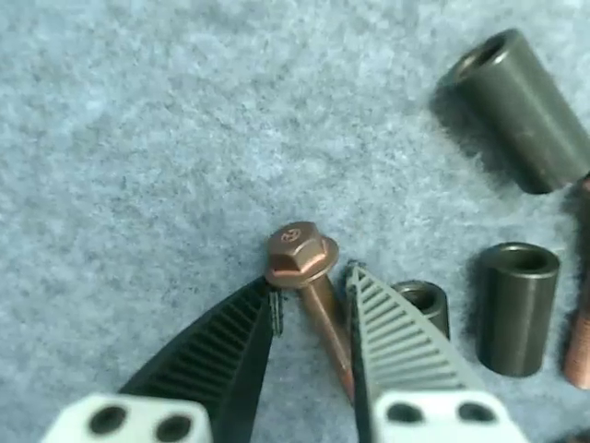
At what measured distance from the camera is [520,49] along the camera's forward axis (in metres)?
0.083

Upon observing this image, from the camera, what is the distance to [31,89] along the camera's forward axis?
3.97 inches

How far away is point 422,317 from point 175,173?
7.1 centimetres

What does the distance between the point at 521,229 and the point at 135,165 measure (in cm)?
10.4

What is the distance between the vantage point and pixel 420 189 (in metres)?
0.109

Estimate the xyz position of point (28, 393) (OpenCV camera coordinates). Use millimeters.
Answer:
(-89, 57, 138)

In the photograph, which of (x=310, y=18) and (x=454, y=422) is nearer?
(x=454, y=422)

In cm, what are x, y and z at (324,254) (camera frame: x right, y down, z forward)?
(0.7, 0.8, 10.2)

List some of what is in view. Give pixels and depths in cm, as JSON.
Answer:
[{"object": "copper hex-head bolt", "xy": [304, 263], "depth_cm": 10.1}]

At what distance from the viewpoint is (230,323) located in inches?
4.06

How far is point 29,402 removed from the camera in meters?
0.140

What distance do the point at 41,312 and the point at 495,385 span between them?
0.143m

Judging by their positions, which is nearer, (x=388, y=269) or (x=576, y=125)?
(x=576, y=125)

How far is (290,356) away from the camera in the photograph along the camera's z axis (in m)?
0.130

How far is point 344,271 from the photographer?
0.391ft

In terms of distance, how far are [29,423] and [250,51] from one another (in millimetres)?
144

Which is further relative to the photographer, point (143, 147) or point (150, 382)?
point (143, 147)

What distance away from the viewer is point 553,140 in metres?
0.089
